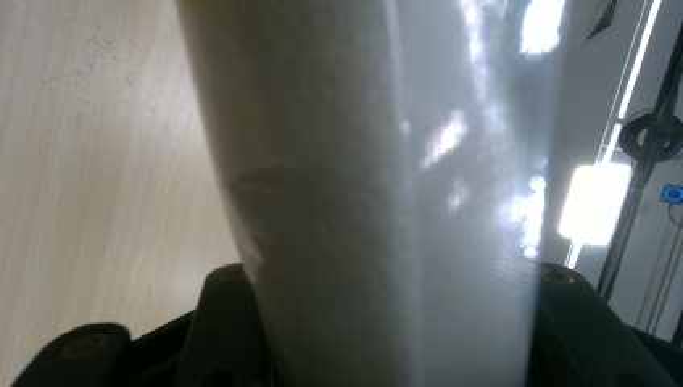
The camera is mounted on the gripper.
- Which one's further back, the spot at (x=116, y=207) or the spot at (x=55, y=94)?
- The spot at (x=116, y=207) is more distant.
- How far is the spot at (x=157, y=89) from me, looking through this camera?
- 25.2cm from the camera.
- Distance of the spot at (x=73, y=150) from the lens?
- About 19.3cm from the camera.
- Which would the camera see as farther away: the spot at (x=58, y=200) or the spot at (x=158, y=142)?
- My answer is the spot at (x=158, y=142).
- Report the point-to-point distance between the spot at (x=158, y=142) and the spot at (x=116, y=207).
- I'd say 5.9cm.
- Compute the depth of the spot at (x=571, y=302) in camera coordinates.
- Looks like 6.6cm.
